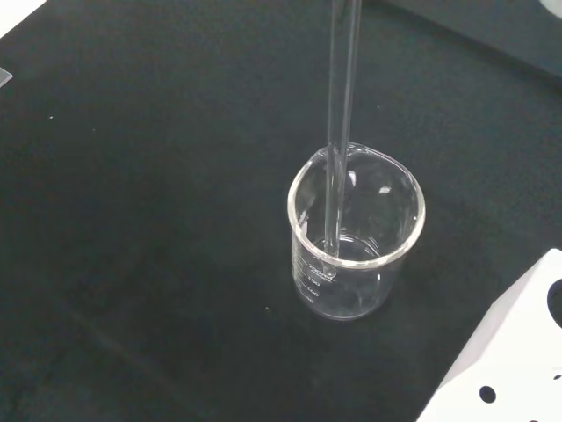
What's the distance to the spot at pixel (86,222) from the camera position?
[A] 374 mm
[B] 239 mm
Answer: [A]
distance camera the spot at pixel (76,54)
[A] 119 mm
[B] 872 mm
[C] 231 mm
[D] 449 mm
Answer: [D]
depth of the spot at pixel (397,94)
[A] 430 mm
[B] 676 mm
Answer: [A]
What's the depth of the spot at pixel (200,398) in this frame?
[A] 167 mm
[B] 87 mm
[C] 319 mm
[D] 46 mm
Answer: [C]
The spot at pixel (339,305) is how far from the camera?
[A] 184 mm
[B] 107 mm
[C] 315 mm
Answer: [C]
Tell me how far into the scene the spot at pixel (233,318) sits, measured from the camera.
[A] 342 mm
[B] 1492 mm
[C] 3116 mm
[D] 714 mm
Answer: [A]
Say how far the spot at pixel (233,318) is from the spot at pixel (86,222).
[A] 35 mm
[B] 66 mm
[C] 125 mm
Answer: [C]
